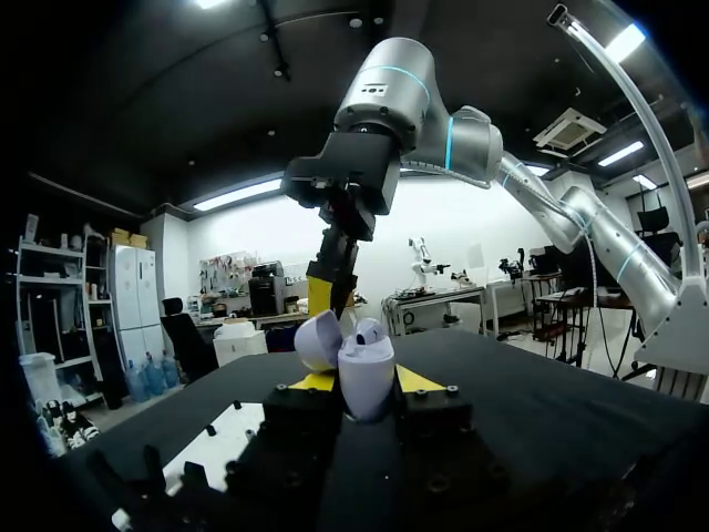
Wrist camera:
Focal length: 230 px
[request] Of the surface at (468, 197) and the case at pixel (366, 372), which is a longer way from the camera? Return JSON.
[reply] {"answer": "surface at (468, 197)"}
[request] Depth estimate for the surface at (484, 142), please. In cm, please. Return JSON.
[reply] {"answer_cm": 25.7}
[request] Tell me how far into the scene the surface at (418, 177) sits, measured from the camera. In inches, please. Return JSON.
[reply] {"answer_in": 130.6}
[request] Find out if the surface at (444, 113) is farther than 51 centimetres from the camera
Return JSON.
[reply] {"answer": false}
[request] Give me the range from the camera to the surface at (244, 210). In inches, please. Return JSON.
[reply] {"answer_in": 126.3}
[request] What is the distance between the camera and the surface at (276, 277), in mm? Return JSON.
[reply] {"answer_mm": 2651}
